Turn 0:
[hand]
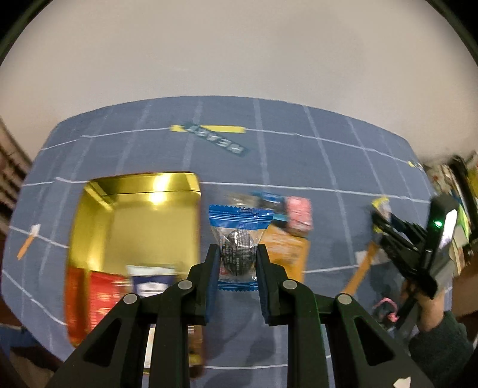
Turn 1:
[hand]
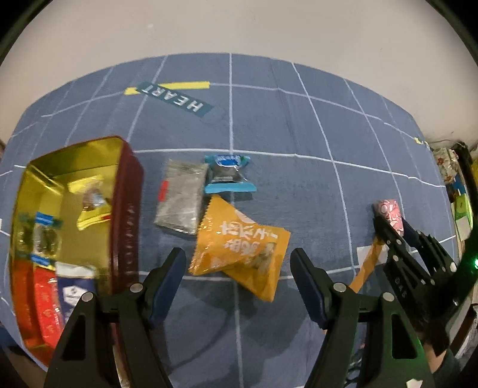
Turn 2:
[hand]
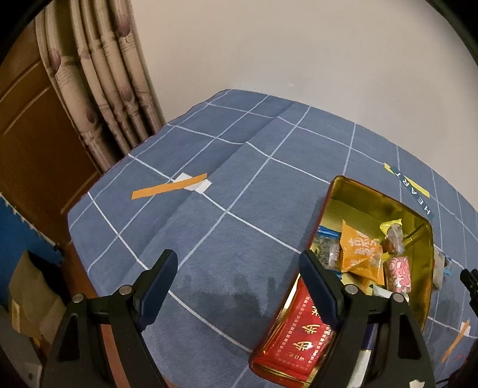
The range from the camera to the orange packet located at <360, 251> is 6.7 in.
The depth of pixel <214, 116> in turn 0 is 13.3 in.
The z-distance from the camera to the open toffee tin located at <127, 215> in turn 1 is 5.0 in.
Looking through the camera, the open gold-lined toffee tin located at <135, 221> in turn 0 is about 8.9 in away.
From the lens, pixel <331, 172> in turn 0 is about 11.5 in away.
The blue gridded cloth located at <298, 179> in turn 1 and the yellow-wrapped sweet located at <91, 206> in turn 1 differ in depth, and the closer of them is the yellow-wrapped sweet.
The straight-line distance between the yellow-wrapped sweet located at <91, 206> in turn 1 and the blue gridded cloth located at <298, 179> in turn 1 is 8.1 in.
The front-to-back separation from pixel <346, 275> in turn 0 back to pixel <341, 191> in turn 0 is 2.5 in.
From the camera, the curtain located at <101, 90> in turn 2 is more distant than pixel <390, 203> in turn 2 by 13.4 in.
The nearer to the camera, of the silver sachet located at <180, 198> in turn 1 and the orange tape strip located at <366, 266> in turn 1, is the silver sachet.
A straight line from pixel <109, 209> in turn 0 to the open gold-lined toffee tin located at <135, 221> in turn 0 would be 2.2 in long.
